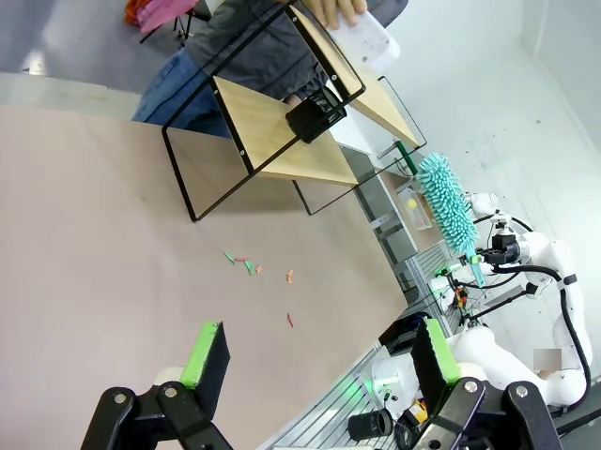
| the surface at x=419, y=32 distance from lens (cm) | 245.3 |
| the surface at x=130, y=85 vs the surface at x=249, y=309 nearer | surface at x=249, y=309 |
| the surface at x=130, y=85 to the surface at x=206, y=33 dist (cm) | 169.8 |
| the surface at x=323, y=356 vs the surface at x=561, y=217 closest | surface at x=323, y=356 |
